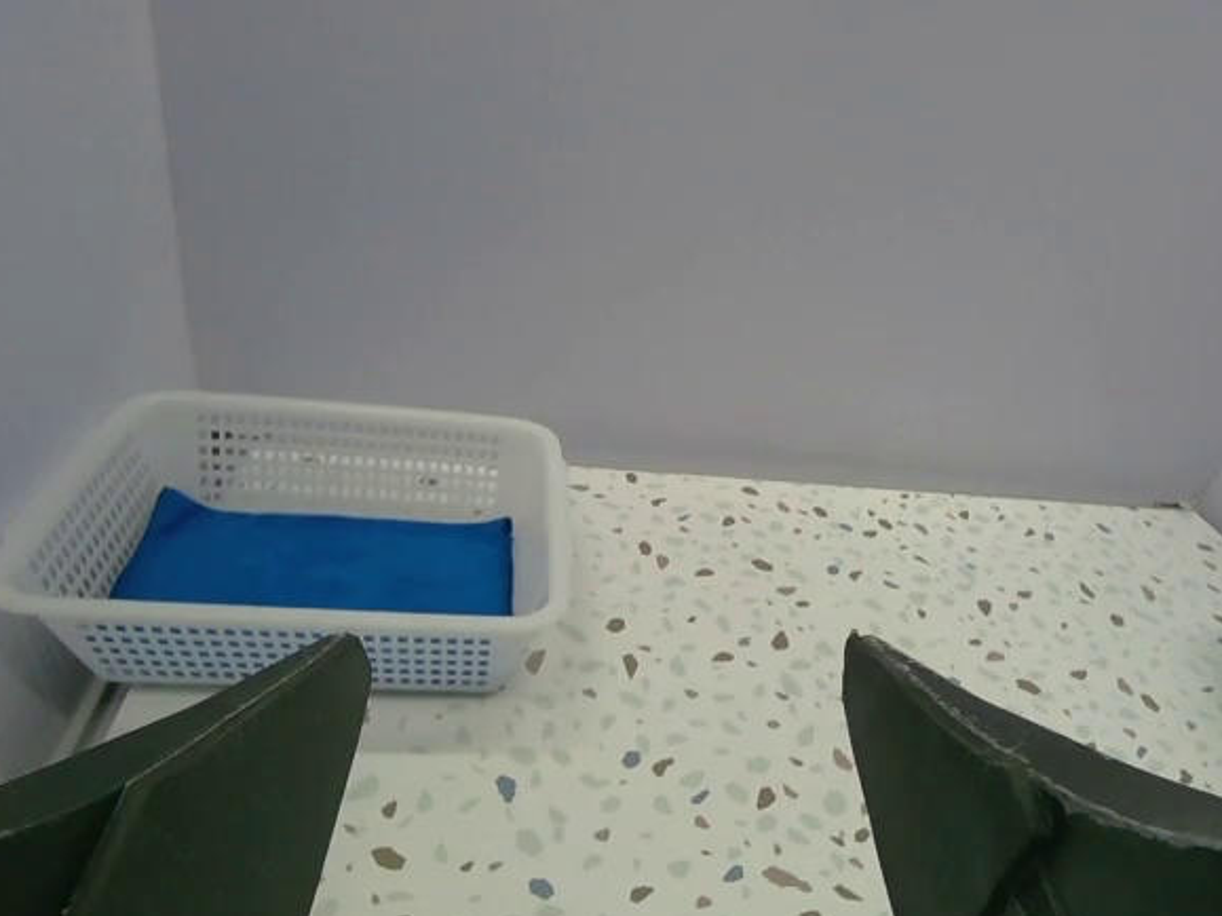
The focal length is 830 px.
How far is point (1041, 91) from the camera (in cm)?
74.5
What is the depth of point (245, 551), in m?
0.647
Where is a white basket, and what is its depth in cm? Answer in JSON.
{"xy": [279, 454], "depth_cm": 69.2}
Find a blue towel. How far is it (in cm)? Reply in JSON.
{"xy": [199, 554], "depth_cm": 63.4}
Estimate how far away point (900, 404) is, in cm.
92.5
